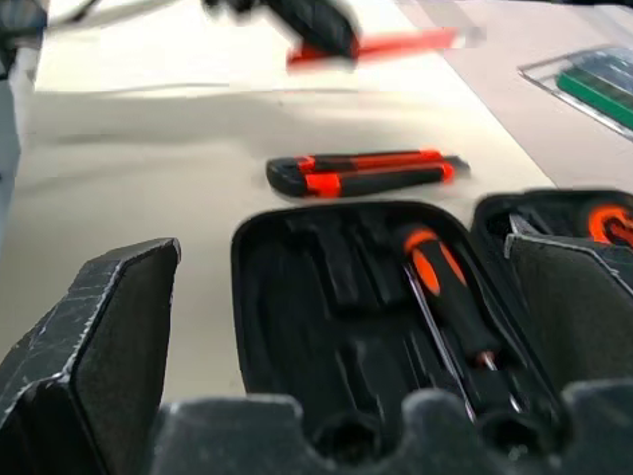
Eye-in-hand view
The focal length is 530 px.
The camera's distance to pixel (580, 23) is greater than its distance to pixel (319, 140) by 30.1 cm.
Pixel (16, 314) sits 25.9 cm from the camera.
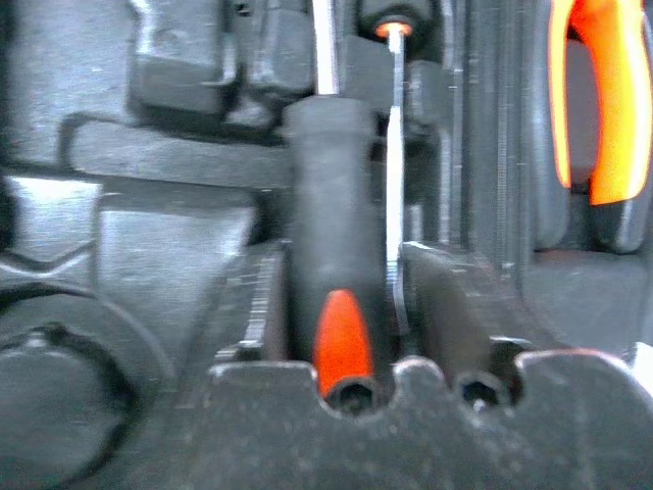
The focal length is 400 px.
The camera's distance to pixel (528, 101) is greater than its distance to pixel (476, 333) by 5.3 cm.
Pixel (361, 213) sits 8.9 cm from the camera.
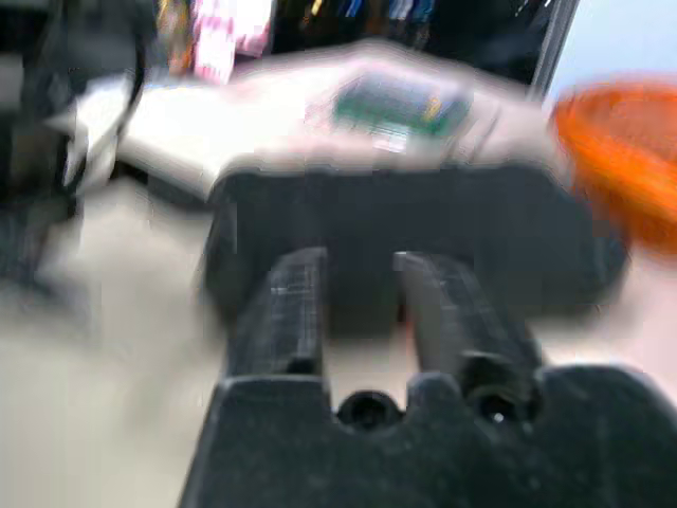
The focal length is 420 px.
The camera's distance to pixel (489, 246) is greater than its distance to pixel (258, 321) by 15.0 cm.
Pixel (441, 272) sits 9.6 cm from the camera.
